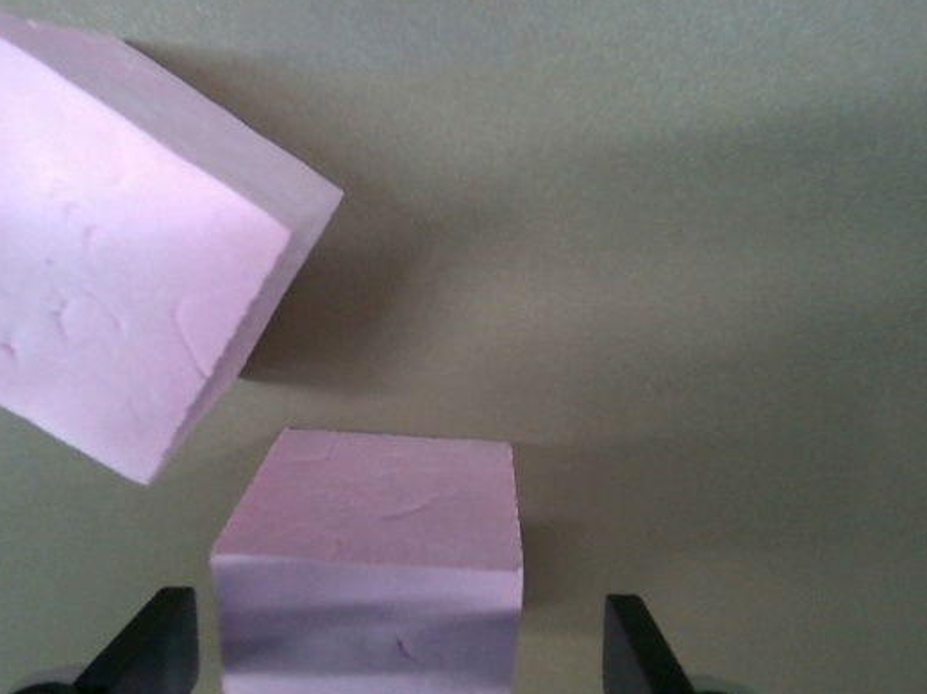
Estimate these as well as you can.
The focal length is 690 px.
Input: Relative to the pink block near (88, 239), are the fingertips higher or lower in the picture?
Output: In the picture, the fingertips appear lower than the pink block near (88, 239).
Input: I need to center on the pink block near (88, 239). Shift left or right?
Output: Left.
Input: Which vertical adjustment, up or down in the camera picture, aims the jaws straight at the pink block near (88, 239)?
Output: I'd say up.
